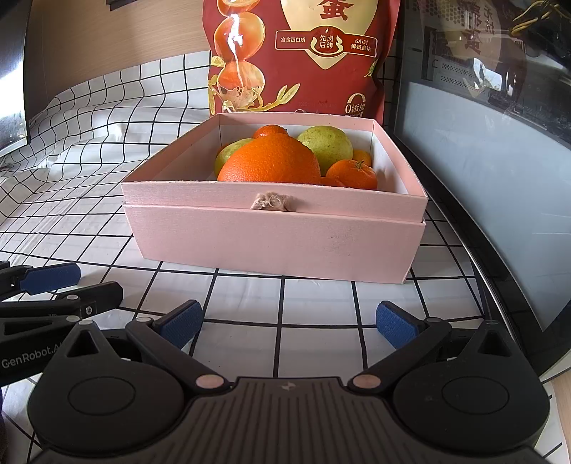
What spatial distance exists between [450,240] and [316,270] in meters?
0.137

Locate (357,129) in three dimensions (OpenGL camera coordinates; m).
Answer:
(0.082, 0.131, -0.291)

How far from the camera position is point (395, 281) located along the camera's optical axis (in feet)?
0.562

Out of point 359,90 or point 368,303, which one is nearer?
point 368,303

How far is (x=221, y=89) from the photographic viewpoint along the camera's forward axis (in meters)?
0.321

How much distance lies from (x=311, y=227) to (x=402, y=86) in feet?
0.914

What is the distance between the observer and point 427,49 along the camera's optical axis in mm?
262

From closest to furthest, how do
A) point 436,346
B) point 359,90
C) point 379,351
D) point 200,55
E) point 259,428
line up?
1. point 259,428
2. point 436,346
3. point 379,351
4. point 359,90
5. point 200,55

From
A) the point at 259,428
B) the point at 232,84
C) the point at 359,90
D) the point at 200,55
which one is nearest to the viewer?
the point at 259,428

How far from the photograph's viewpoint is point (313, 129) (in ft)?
0.882

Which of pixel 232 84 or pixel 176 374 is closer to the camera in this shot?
pixel 176 374

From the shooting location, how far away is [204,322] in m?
0.149

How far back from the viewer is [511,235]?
123mm

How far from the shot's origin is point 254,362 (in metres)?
0.130

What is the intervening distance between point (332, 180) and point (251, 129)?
0.147 meters

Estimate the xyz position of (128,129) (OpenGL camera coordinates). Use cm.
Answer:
(-26.6, 18.3, -35.7)

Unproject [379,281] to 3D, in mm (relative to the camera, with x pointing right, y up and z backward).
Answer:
(62, -29, -172)

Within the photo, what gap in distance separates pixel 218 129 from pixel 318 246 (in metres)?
0.225

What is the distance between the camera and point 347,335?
0.468ft

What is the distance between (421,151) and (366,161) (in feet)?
0.218

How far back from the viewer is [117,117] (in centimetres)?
35.4

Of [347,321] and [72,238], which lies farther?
[72,238]

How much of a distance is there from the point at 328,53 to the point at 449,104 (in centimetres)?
14.6
